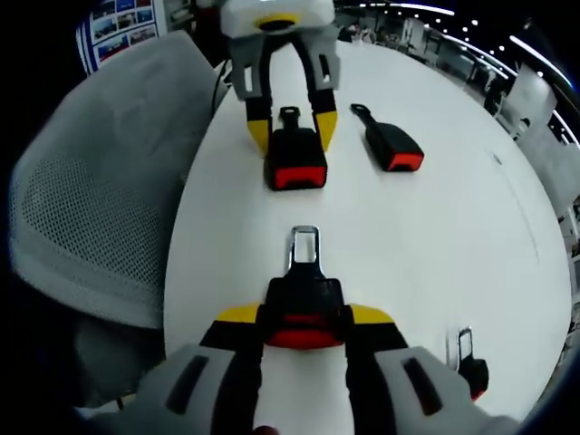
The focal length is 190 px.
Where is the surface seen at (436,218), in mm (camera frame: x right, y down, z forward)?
(147, -3, 161)

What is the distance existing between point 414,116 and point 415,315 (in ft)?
1.100

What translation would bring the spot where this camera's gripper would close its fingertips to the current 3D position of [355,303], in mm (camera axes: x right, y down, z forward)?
(40, -2, 1)

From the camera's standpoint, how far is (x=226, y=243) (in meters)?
0.150

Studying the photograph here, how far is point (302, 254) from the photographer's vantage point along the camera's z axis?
5.75 inches

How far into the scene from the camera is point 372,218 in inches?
6.34

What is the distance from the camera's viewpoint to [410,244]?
0.487ft

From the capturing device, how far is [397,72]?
1.462ft

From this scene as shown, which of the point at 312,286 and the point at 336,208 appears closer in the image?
the point at 312,286

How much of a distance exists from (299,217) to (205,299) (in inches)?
4.04

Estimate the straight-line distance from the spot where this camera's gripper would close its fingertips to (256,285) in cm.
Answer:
3.7

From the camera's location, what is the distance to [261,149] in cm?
18.1

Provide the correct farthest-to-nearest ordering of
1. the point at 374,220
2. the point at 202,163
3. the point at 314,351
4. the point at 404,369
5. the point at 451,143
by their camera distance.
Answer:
the point at 451,143 → the point at 202,163 → the point at 374,220 → the point at 314,351 → the point at 404,369

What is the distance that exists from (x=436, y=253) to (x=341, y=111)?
23.7 cm

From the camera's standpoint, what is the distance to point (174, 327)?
113 millimetres

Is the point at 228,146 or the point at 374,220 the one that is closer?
the point at 374,220

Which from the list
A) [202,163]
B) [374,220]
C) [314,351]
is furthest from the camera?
[202,163]

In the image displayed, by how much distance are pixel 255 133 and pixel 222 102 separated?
192 millimetres

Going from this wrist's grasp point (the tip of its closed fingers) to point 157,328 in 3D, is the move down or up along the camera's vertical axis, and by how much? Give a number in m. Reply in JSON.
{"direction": "down", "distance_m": 0.031}

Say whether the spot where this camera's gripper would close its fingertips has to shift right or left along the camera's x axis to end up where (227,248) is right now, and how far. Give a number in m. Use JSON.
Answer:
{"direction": "left", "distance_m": 0.059}

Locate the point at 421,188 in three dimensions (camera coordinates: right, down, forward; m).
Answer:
(0.143, -0.038, 0.180)

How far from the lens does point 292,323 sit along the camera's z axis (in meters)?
0.099

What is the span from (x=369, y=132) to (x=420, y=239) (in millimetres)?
138

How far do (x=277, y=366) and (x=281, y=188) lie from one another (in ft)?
0.475

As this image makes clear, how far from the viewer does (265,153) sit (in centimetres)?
18.5

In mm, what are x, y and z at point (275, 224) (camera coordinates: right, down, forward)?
(-17, 2, 159)

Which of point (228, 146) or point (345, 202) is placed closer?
point (345, 202)
